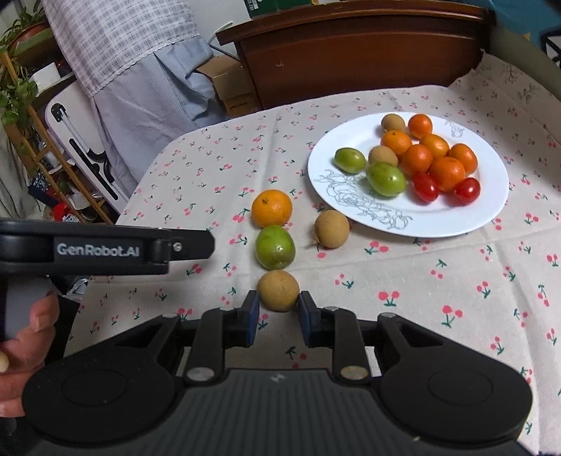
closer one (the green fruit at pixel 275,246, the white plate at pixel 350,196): green fruit
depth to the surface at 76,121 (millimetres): 585
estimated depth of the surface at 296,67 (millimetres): 395
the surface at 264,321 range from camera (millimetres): 169
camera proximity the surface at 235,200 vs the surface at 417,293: surface at 417,293
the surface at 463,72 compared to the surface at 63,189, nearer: surface at 463,72
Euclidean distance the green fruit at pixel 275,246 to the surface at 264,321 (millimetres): 52
